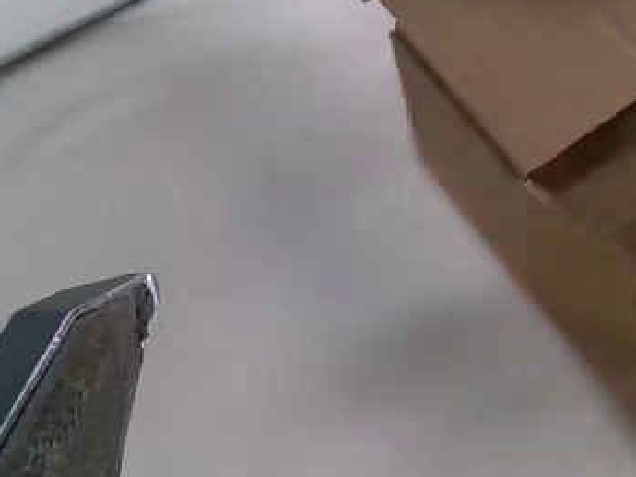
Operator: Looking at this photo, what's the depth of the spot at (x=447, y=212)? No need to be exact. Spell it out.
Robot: twenty-seven centimetres
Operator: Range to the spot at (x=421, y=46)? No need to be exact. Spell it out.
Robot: nineteen centimetres
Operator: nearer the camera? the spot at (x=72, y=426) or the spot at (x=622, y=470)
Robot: the spot at (x=72, y=426)
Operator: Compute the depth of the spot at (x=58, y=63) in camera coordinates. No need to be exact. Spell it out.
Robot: thirty-five centimetres
